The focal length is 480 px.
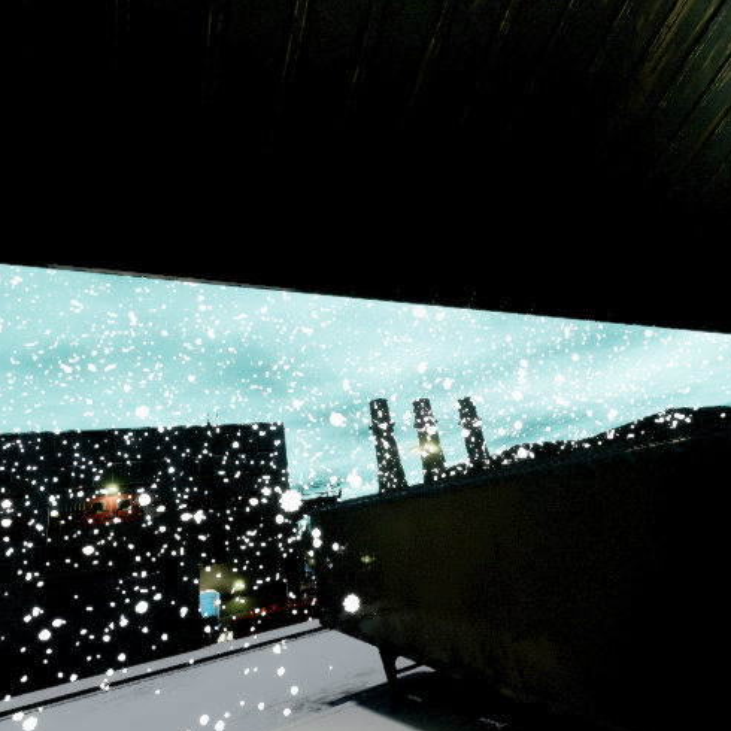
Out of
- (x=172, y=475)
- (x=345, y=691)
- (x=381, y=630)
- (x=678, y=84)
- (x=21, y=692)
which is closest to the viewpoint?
(x=678, y=84)

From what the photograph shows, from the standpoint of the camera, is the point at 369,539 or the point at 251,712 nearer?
the point at 369,539

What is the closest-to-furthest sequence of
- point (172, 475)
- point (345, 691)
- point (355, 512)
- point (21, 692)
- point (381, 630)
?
1. point (381, 630)
2. point (355, 512)
3. point (345, 691)
4. point (21, 692)
5. point (172, 475)

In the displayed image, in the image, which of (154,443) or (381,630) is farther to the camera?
(154,443)

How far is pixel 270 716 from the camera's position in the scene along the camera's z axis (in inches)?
458

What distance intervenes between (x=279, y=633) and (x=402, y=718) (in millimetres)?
19606

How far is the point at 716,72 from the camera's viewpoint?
418 centimetres

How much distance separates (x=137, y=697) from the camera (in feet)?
58.5

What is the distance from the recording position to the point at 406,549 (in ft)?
27.5

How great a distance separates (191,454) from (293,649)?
20.6 metres

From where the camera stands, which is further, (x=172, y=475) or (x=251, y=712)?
(x=172, y=475)

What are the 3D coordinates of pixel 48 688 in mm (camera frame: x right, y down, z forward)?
(-14571, 15057, 23378)

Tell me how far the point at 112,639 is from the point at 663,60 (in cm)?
3133

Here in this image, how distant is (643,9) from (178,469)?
3864 centimetres

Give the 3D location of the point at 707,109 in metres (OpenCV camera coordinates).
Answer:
(3.37, -2.50, 4.44)

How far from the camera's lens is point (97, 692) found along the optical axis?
2039 centimetres

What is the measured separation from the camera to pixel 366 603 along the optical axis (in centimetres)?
979

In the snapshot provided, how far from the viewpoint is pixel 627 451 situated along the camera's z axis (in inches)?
178

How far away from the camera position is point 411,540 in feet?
27.0

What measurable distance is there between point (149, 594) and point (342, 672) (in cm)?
1665

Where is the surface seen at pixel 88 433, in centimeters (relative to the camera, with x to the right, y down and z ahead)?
(-1962, 496, 3602)

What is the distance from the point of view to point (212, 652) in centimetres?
2369

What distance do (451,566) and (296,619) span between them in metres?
25.3
